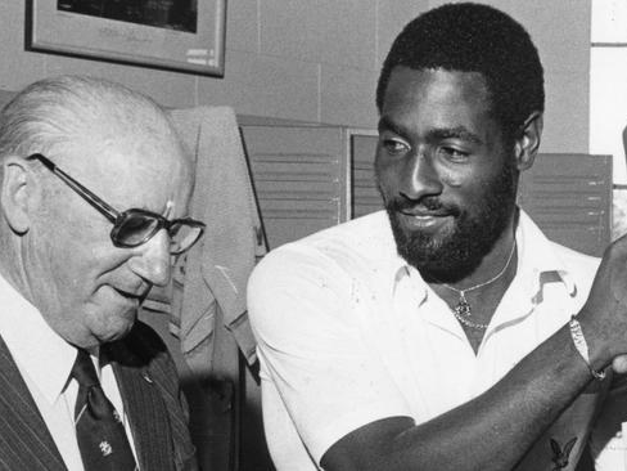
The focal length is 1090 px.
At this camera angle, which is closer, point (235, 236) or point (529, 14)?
point (235, 236)

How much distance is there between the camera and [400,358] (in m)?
1.71

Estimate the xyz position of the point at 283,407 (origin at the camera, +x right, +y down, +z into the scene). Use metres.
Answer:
(-0.05, 0.28, 1.76)

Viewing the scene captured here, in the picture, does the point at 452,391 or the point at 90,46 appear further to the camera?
the point at 90,46

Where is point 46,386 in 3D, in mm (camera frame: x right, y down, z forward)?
(-325, 184, 1323)

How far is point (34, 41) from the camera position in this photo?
9.83 feet

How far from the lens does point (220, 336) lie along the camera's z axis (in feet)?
9.22

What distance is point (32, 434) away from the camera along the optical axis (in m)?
1.25

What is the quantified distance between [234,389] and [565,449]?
4.47 feet

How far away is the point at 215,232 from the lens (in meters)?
2.75

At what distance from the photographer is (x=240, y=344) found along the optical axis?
108 inches

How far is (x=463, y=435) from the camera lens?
1410 mm

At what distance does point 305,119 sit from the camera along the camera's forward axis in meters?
3.98

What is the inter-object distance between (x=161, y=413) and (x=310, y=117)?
2595 mm

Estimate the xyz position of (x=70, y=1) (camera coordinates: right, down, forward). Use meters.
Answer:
(-0.69, -0.66, 3.09)

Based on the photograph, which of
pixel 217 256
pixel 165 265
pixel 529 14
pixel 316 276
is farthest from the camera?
pixel 529 14

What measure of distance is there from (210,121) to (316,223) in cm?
66

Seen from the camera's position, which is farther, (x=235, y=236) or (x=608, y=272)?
(x=235, y=236)

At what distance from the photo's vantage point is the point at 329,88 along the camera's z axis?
410 centimetres

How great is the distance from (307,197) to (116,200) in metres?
2.06

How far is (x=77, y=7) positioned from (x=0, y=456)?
211 cm

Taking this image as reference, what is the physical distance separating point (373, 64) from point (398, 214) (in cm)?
272

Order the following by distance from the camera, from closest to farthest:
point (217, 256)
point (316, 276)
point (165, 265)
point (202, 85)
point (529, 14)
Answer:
point (165, 265) → point (316, 276) → point (217, 256) → point (202, 85) → point (529, 14)
